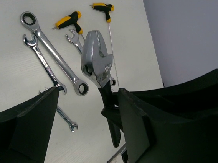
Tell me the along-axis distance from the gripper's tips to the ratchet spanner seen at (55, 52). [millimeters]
171 mm.

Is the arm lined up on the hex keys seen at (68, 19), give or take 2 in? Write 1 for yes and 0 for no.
0

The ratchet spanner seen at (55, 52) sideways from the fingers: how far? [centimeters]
8.3 cm left.

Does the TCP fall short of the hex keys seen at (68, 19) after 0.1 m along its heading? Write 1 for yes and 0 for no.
1

